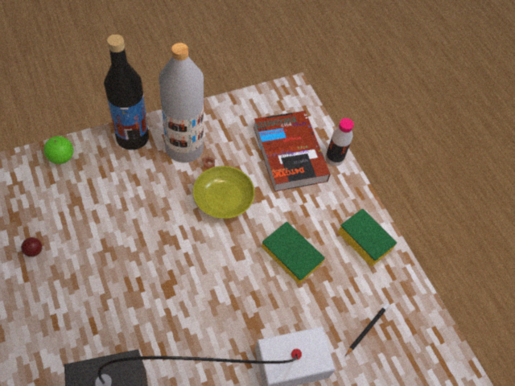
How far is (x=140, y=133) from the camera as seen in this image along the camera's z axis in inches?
48.96

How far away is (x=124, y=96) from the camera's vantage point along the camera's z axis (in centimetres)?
112.4

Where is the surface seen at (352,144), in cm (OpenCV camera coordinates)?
(43.7, -22.3, 254.4)

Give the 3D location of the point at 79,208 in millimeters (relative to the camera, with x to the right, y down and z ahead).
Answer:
(-382, 34, 1190)

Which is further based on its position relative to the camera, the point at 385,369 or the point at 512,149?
the point at 512,149

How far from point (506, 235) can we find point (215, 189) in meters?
1.619

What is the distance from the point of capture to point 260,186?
4.128ft

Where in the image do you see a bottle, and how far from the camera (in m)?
(339, 142), 1.228 m

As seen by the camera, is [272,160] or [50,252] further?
[272,160]

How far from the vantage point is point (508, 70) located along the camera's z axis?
2.883 metres

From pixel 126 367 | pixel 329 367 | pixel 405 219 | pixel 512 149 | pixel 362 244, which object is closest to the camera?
pixel 126 367

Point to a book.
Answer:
(290,150)

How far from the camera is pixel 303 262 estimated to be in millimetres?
1138

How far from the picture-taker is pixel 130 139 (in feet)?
4.085

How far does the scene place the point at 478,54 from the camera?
292.7 cm

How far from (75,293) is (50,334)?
0.291 feet

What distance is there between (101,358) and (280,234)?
1.461 ft

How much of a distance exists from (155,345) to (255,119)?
1.855 feet

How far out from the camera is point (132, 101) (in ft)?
3.755
